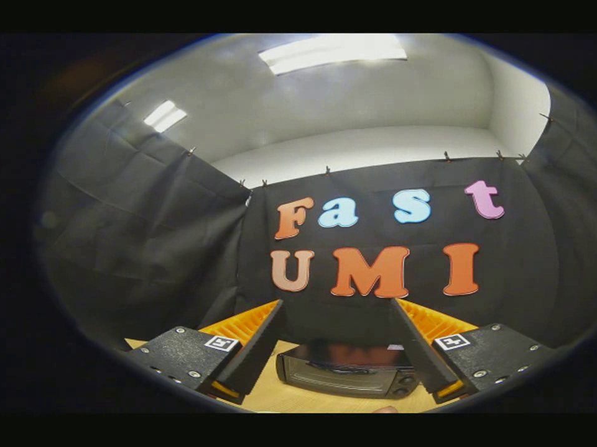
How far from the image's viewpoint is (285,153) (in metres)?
2.443

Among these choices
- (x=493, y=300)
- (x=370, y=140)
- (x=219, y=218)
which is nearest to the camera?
(x=493, y=300)

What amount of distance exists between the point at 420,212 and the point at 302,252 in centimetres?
64.6

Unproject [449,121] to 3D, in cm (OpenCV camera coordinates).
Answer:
(179.2, -153.9, 163.9)

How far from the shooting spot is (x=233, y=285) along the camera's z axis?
48.73 inches

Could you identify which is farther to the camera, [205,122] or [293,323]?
[205,122]

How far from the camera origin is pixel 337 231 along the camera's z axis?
39.26 inches

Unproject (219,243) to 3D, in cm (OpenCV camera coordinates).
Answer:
(-54.0, 14.9, 126.7)

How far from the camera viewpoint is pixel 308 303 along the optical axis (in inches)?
36.57

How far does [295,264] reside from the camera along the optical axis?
105.6 cm

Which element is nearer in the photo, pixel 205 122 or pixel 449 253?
pixel 449 253

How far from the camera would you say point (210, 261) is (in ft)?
3.943

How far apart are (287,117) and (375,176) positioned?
5.587 feet

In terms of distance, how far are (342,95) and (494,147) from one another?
198.2 cm

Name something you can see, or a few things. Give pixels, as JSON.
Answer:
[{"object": "wooden table", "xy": [285, 397]}, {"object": "black toaster oven", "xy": [344, 372]}]

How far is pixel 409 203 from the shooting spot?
2.809 ft

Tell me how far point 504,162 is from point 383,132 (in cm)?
165.2

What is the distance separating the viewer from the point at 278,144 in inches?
101.60
